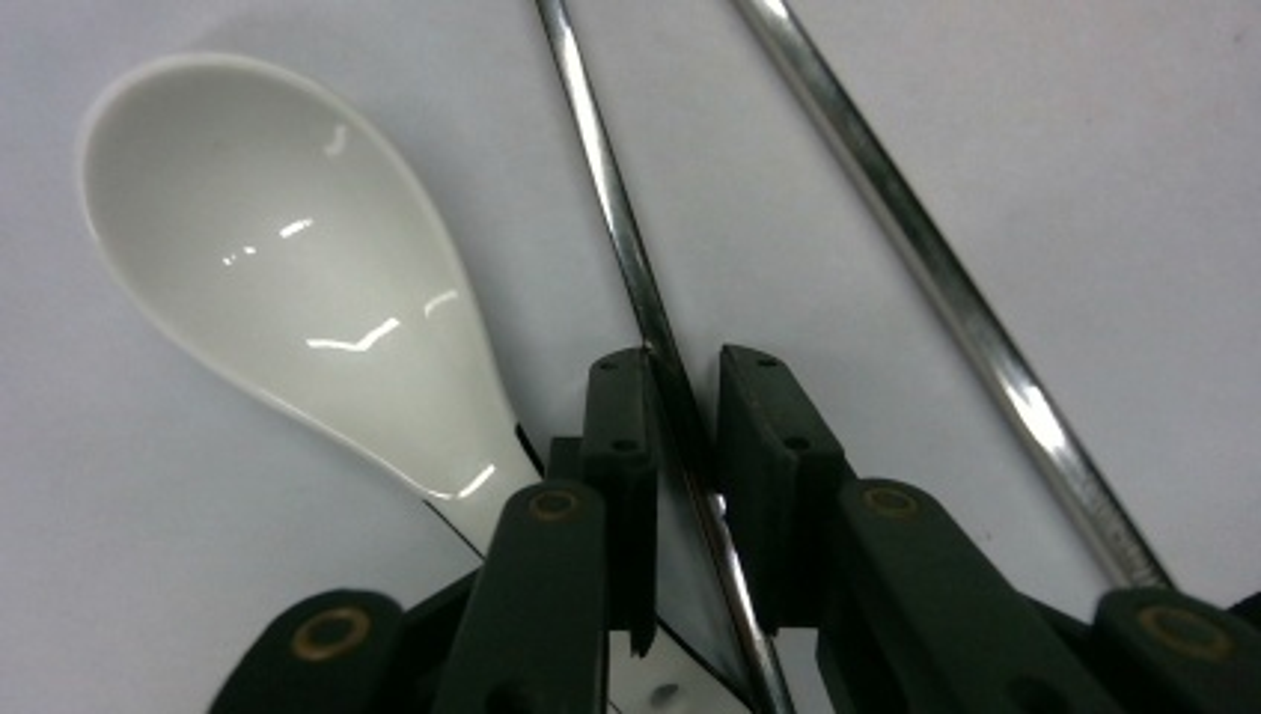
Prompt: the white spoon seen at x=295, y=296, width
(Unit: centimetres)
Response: 3.8 centimetres

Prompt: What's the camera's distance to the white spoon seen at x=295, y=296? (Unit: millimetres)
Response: 88 millimetres

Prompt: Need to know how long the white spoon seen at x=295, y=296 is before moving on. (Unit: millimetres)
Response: 65 millimetres

